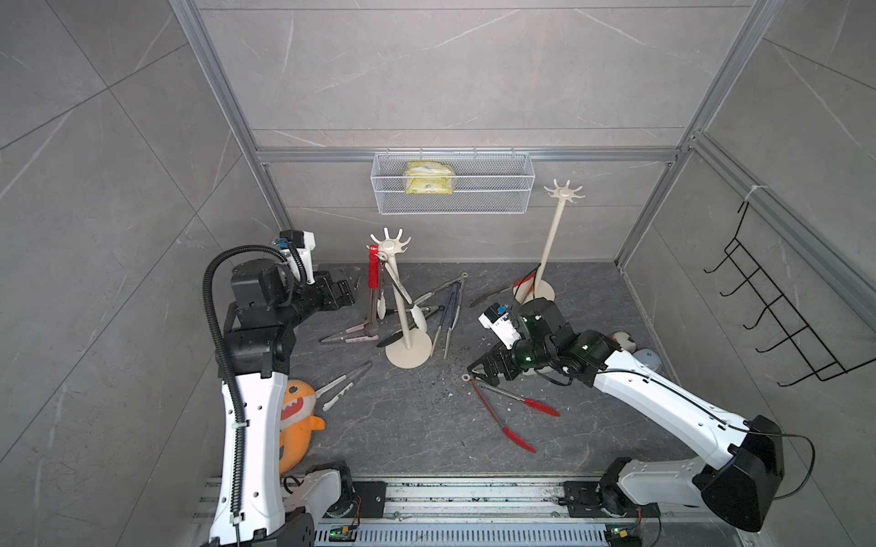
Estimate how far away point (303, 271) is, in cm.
50.8
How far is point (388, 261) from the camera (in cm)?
72.0
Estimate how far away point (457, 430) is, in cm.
85.3
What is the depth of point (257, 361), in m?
0.424
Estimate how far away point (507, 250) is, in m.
1.245
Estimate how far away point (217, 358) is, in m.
0.432
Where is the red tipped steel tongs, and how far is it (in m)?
(539, 406), 0.909 m
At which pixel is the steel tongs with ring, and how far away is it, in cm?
(463, 275), 117.6 cm
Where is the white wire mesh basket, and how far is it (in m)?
(502, 185), 0.906 m
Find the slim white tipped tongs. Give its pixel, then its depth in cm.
(319, 392), 90.6 cm
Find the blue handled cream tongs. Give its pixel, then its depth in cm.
(456, 297), 111.9 cm
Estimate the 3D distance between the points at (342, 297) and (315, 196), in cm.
60.5
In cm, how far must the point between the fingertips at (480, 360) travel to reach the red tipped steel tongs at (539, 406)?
29.2
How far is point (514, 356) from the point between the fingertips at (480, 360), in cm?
11.2
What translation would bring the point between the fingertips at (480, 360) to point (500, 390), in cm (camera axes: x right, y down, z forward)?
7.2, 11.7, 16.2
